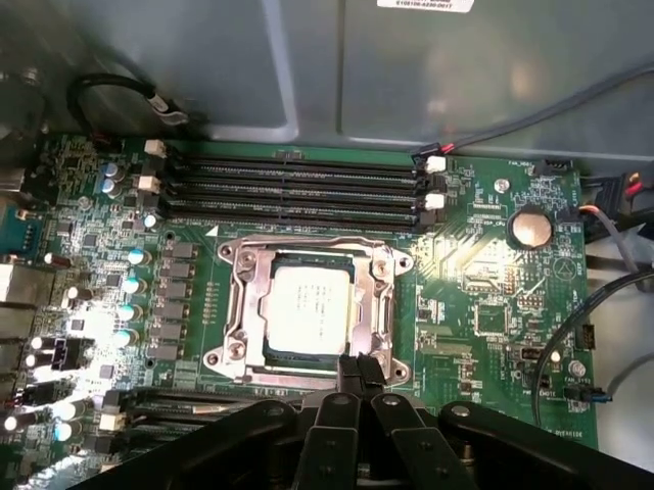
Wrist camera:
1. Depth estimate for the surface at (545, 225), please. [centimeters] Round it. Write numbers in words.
Twenty-one centimetres.
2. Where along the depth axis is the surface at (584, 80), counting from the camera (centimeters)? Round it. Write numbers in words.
Sixteen centimetres.
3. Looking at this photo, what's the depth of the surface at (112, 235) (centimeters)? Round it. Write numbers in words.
Twenty-two centimetres.
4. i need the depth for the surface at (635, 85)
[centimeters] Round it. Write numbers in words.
Sixteen centimetres.
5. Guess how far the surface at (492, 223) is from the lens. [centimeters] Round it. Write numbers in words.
Twenty-two centimetres.
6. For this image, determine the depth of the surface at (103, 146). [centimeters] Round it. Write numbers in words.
Twenty-three centimetres.
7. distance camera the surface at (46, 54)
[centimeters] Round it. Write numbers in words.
Seventeen centimetres.
